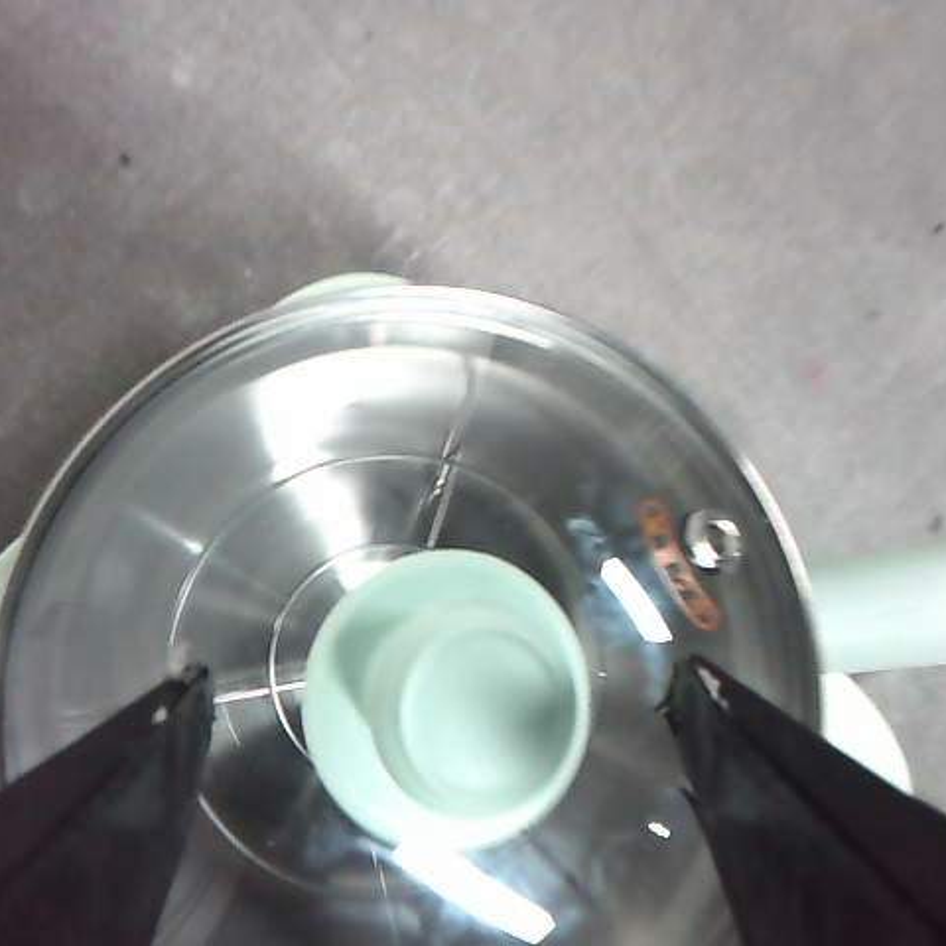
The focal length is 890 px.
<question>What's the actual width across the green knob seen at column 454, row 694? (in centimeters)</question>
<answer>4.8</answer>
